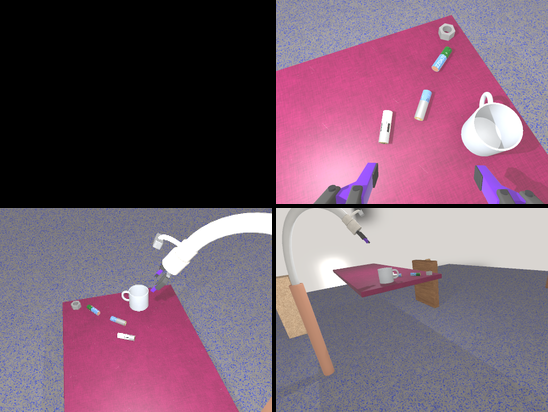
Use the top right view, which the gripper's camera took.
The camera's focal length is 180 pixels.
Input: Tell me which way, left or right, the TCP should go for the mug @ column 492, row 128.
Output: right
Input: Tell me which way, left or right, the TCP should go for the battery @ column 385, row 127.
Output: left
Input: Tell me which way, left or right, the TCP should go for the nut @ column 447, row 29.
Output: right
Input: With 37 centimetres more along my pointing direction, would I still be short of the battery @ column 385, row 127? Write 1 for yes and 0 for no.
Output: 0
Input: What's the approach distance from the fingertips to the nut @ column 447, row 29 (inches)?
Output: 16.0 inches
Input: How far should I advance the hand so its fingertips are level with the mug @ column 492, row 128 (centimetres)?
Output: 24.7 centimetres
